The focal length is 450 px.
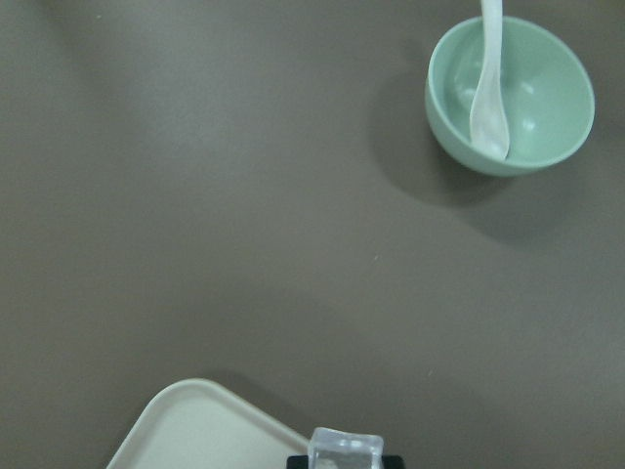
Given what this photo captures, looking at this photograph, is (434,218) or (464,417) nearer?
(464,417)

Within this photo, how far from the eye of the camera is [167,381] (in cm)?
31.5

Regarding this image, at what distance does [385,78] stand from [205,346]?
278 mm

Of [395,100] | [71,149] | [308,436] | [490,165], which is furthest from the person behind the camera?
[395,100]

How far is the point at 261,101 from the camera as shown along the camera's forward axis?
392 millimetres

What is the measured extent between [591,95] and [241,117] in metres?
0.275

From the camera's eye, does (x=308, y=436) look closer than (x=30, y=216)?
Yes

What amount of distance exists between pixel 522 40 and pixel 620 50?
0.529 feet

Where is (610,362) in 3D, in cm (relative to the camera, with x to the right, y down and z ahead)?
(23.1, 9.8, 35.0)

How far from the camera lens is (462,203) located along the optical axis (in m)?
0.380

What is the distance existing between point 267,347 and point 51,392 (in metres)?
0.147

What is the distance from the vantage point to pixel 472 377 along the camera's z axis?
0.337m

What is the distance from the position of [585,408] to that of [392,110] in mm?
282

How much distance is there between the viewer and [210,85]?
0.392 metres

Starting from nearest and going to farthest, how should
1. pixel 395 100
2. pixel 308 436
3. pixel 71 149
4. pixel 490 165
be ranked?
pixel 308 436 → pixel 490 165 → pixel 71 149 → pixel 395 100

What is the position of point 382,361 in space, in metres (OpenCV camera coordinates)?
(0.051, 0.091, 0.334)

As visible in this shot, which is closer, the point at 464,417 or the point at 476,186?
the point at 464,417

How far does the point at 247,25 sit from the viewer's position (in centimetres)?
41.6

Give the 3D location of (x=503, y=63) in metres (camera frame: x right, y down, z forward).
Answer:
(0.163, -0.149, 0.388)

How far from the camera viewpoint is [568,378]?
344 mm

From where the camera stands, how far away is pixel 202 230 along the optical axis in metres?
0.351

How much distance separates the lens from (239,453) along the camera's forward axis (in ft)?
0.997

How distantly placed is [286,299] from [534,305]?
196 mm
